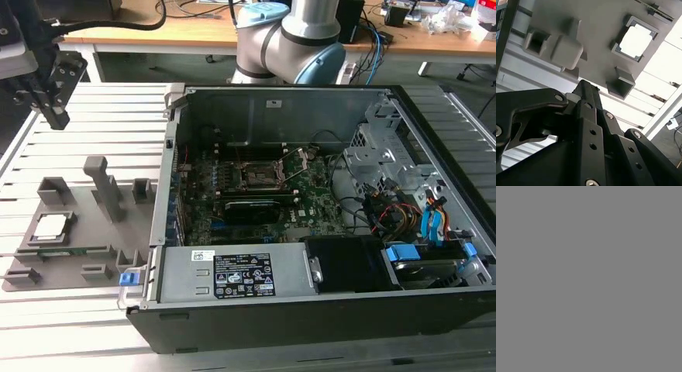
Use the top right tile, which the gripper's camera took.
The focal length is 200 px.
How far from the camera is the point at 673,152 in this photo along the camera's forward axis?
166.2 cm

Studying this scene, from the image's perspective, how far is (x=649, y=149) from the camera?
10.9 centimetres

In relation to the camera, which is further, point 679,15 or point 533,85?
point 533,85

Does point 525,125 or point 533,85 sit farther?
point 533,85

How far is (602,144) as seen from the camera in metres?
0.09

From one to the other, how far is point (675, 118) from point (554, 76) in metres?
1.29

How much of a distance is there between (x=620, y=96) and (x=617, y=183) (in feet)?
0.93

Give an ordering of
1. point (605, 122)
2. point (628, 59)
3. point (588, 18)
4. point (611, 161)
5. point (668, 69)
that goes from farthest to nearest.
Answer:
1. point (668, 69)
2. point (628, 59)
3. point (588, 18)
4. point (605, 122)
5. point (611, 161)

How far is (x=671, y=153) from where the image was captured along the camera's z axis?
5.473 feet

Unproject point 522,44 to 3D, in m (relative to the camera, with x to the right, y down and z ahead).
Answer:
(-0.120, -0.088, 0.346)

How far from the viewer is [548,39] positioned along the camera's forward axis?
0.32m

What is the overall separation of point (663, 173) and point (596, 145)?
0.04 m

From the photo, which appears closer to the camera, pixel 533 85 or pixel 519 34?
pixel 519 34

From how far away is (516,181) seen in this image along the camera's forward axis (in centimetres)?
5.8

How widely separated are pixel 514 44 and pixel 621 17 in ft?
0.63

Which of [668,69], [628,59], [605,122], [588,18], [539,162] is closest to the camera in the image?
[539,162]

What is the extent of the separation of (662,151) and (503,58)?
1.61m

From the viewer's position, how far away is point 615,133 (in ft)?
0.36

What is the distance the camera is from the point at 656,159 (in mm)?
103

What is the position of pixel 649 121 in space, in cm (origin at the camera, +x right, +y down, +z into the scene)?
(13.3, 6.4, 44.2)

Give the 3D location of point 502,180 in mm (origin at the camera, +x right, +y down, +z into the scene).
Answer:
(-26, 27, 56)

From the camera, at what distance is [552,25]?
0.33 metres

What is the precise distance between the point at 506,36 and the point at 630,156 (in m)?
0.31
